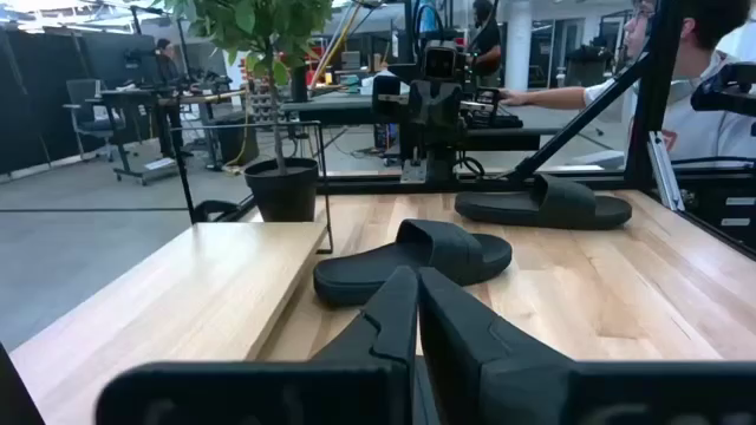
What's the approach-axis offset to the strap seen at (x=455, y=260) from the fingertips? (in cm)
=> About 27.8 cm along the axis.
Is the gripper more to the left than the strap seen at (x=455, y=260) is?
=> Yes
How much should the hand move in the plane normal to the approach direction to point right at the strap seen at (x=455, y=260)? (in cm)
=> You'd move 6.9 cm to the right and 13.2 cm down.
